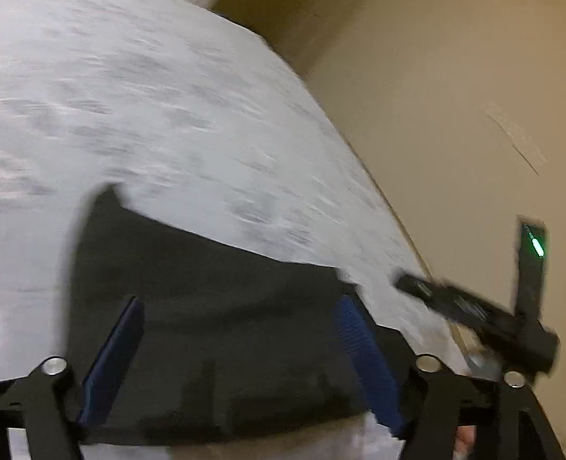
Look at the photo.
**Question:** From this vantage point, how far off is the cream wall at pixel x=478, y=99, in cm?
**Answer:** 159.2 cm

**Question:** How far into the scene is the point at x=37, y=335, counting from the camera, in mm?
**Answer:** 168 mm

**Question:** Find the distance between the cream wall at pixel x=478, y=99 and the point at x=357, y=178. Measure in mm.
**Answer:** 1452 mm

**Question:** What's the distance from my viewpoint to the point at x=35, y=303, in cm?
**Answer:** 18.1 cm

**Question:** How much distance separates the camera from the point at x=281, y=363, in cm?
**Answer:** 28.3 cm

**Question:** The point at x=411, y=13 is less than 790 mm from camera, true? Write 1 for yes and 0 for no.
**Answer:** 0

